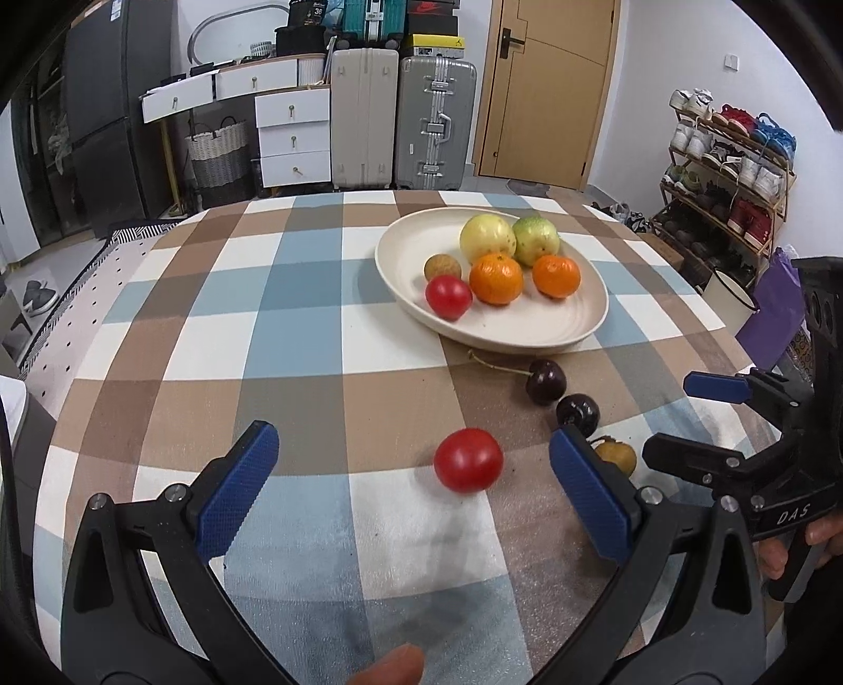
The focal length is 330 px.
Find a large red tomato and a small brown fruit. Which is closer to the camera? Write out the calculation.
Large red tomato: at (469, 457), depth ≈ 15.4 cm
Small brown fruit: at (440, 265), depth ≈ 27.6 cm
Depths: 15.4 < 27.6
Closer to the camera: large red tomato
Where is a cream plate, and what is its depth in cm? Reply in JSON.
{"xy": [537, 322], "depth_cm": 27.6}
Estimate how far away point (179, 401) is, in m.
0.189
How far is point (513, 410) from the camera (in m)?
0.214
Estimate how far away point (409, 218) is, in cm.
34.1
